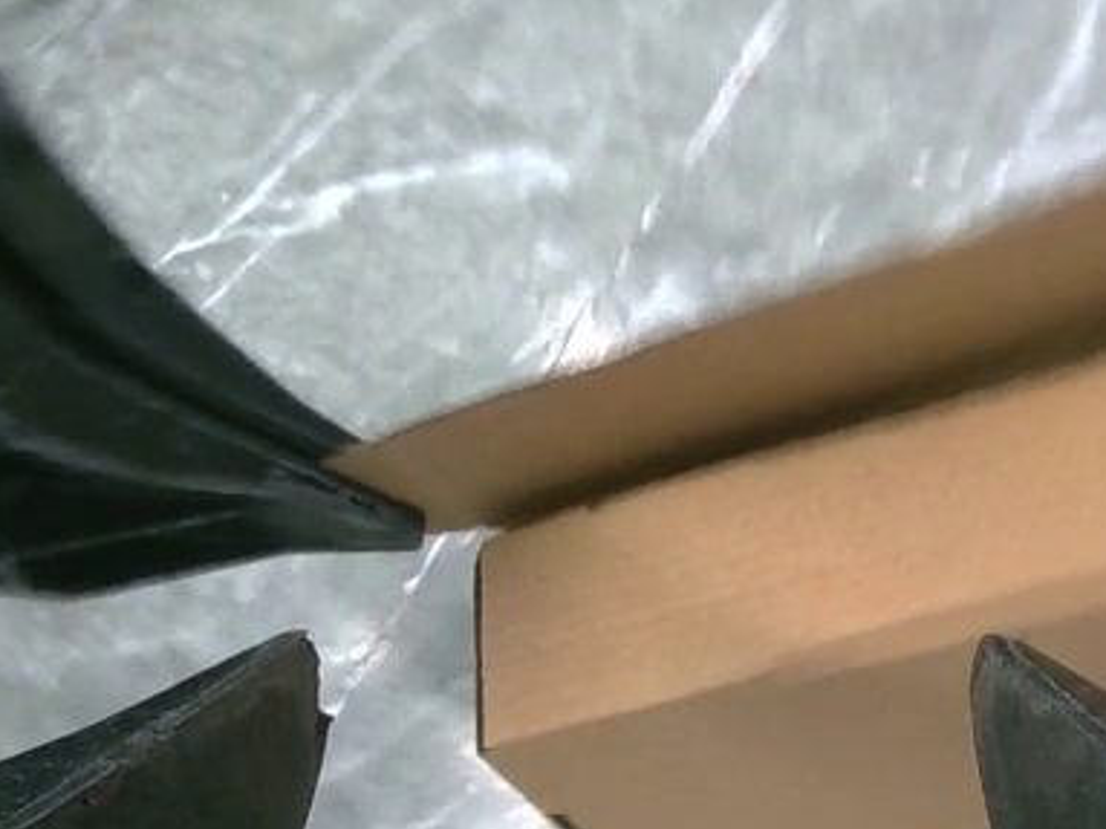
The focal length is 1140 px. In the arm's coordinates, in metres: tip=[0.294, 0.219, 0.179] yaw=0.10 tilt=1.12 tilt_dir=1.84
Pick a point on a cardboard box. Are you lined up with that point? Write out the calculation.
Cardboard box: at (1101, 428)
Spot straight below the gripper: (777, 694)
Offset right in the picture ≈ 0.060 m
Offset up in the picture ≈ 0.046 m
Picture right, in the arm's axes = (cos(yaw), sin(yaw)) = (cos(0.10), sin(0.10)) = (0.995, 0.100)
Picture up, in the arm's axes = (-sin(yaw), cos(yaw)) = (-0.100, 0.995)
Move = offset right * picture right + offset up * picture up = 0.060 * (0.995, 0.100) + 0.046 * (-0.100, 0.995) = (0.055, 0.052) m
Goal = tip + move = (0.294, 0.219) + (0.055, 0.052) = (0.349, 0.271) m
Distance to move = sqrt(0.055^2 + 0.052^2) = 0.076 m
Lined up (within 0.02 m)? 0.076 >= 0.02, so no
